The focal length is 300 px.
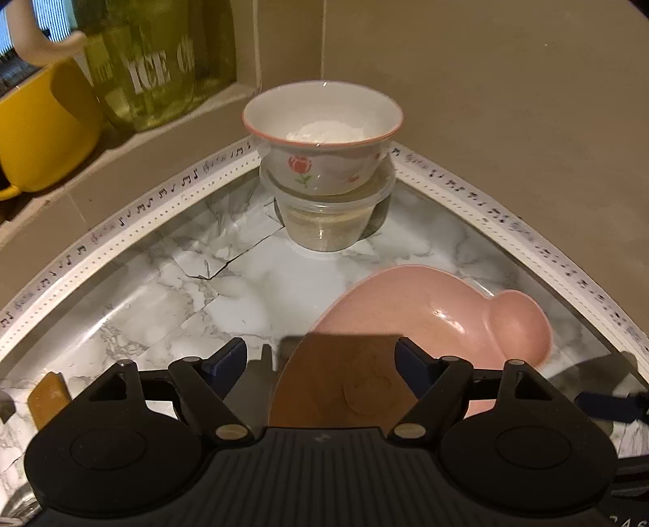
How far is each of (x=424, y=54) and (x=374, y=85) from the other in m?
0.062

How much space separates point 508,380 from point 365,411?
0.452 ft

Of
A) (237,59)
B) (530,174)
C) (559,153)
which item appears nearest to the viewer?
(559,153)

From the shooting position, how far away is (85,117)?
0.144 metres

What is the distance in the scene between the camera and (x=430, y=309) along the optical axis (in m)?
0.234

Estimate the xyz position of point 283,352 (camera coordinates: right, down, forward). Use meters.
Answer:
(-0.028, 0.063, 0.223)

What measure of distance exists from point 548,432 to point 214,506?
7.2cm

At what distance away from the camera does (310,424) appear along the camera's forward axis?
0.596 ft

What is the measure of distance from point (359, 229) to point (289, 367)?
0.143 meters

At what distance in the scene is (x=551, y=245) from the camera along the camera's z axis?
203 millimetres

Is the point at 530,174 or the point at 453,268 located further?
the point at 453,268

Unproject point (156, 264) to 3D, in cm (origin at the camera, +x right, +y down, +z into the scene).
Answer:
(-15.0, -0.3, 24.9)

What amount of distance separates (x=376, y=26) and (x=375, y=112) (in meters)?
0.086

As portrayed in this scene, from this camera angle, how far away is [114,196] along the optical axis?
0.190m

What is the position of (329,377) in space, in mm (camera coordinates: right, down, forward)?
(6, 75, 201)

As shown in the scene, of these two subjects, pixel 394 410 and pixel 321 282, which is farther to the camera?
pixel 321 282

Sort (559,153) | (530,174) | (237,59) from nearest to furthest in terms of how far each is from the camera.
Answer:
(559,153) → (530,174) → (237,59)

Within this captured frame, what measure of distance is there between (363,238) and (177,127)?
0.197 m

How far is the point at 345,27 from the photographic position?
212 millimetres

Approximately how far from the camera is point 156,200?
0.222 metres

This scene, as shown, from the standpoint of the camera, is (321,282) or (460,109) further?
(321,282)

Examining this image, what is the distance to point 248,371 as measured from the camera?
0.212 meters

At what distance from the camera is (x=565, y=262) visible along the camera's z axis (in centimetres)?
19.8
